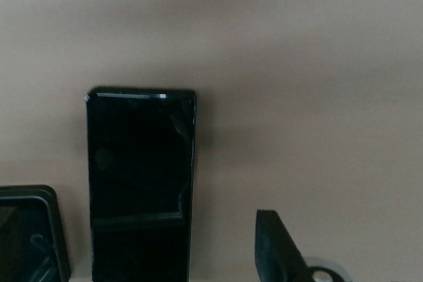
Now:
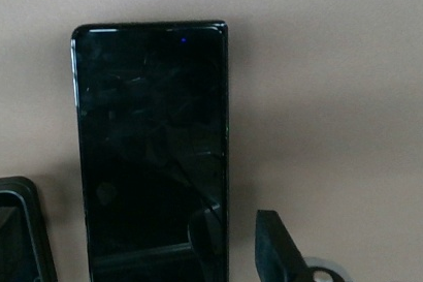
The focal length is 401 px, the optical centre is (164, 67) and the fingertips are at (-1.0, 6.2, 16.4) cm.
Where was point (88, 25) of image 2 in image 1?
[97, 89]
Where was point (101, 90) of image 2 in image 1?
[105, 135]
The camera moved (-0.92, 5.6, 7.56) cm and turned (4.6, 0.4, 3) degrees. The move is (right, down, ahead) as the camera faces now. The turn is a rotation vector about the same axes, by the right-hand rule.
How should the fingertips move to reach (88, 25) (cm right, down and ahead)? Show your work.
Match in image 1: (97, 89)
Lens distortion: small
Without the rotation = (97, 89) rotated by (-4.6, -0.4, -3) degrees = (96, 125)
Disparity in y = 125 - 25 = 100 px
Pixels from centre = 125 - 67 = 58 px
Depth = (focal length * move down - pixels from centre * move ahead) / disparity = (401 * 5.6 - 58 * 7.56) / 100 = (2245.6 - 438.48) / 100 = 1807.12 / 100 = 18.1 cm
Right of the camera = (x - centre x) * depth / focal length = (88 - 164) * 18.1 / 401 = -3.4 cm
Down from the camera = (y - centre y) * depth / focal length = (25 - 67) * 18.1 / 401 = -1.9 cm
From the fingertips = (right, down, depth) - fingertips = (-3.4, -1.9, 18.1) - (-1.0, 6.2, 16.4) = (-2.4, -8.1, 1.7) cm
Would closing now pinch that exact spot? no
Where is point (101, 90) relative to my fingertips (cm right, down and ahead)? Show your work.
Match in image 1: (105, 135)
Lens distortion: small
Without the rotation = (105, 135) rotated by (-4.6, -0.4, -3) degrees = (106, 172)
Disparity in y = 172 - 90 = 82 px
Pixels from centre = 172 - 67 = 105 px
Depth = (focal length * move down - pixels from centre * move ahead) / disparity = (401 * 5.6 - 105 * 7.56) / 82 = (2245.6 - 793.8) / 82 = 1451.8 / 82 = 17.7 cm
Right of the camera = (x - centre x) * depth / focal length = (101 - 164) * 17.7 / 401 = -2.8 cm
Down from the camera = (y - centre y) * depth / focal length = (90 - 67) * 17.7 / 401 = 1.0 cm
From the fingertips = (right, down, depth) - fingertips = (-2.8, 1.0, 17.7) - (-1.0, 6.2, 16.4) = (-1.8, -5.2, 1.3) cm
Would closing now pinch that exact spot? no
